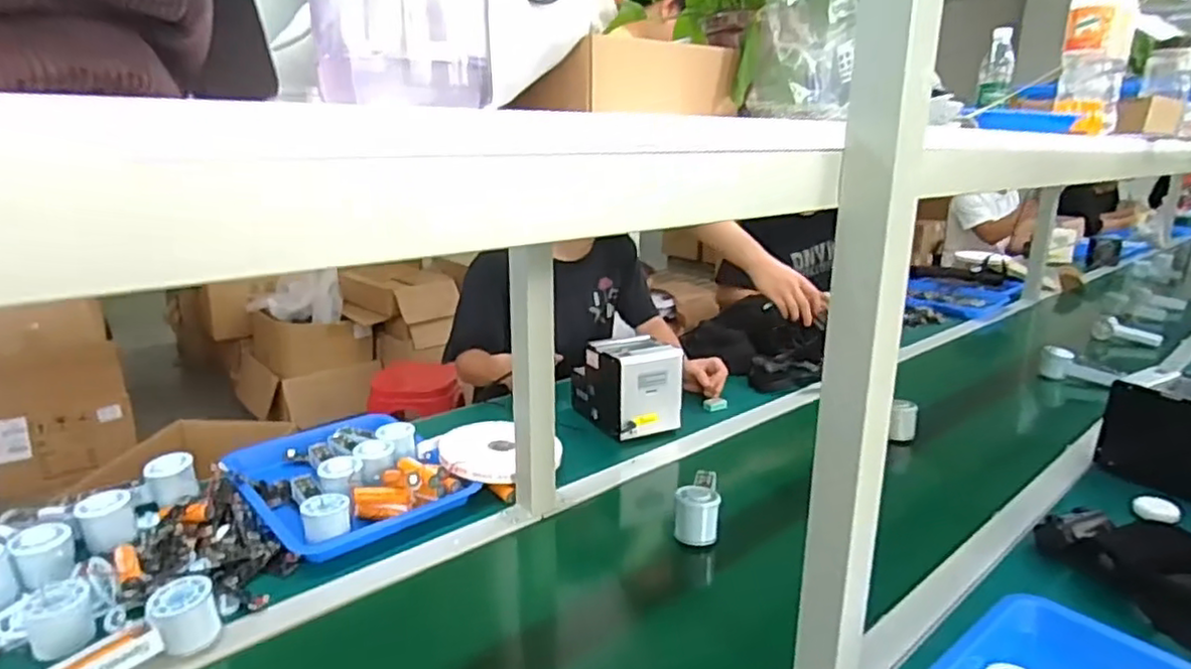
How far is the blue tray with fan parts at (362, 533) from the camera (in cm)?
96.7
